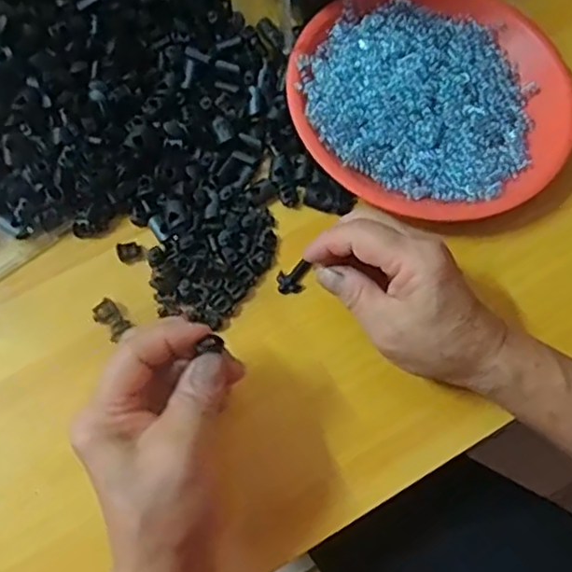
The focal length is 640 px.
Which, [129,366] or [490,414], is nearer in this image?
[129,366]

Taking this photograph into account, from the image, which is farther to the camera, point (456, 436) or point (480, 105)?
point (480, 105)

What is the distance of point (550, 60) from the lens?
462mm

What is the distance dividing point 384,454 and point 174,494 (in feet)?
0.460

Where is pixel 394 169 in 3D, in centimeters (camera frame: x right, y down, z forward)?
(7.2, -7.7, 42.6)

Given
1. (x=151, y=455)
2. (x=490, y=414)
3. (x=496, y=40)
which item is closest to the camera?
(x=151, y=455)

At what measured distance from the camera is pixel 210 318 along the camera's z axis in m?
0.399

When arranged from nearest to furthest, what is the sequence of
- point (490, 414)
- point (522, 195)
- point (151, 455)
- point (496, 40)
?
point (151, 455) → point (490, 414) → point (522, 195) → point (496, 40)

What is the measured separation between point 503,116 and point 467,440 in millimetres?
227

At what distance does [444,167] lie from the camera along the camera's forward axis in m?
0.426

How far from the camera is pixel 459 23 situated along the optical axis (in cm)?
46.0

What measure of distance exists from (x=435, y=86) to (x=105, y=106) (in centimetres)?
21.9

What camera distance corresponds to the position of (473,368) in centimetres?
34.7

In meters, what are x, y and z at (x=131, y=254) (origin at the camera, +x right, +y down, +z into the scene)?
(-0.099, -0.020, 0.410)

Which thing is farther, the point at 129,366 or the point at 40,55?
the point at 40,55

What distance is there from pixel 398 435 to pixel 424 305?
8.6cm

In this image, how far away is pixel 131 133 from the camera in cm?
40.6

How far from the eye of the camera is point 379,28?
449 mm

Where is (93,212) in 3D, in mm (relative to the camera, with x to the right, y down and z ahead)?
(-123, -47, 409)

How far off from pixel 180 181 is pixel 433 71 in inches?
7.39

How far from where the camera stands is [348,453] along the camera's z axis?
376 millimetres

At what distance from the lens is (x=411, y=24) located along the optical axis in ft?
1.487
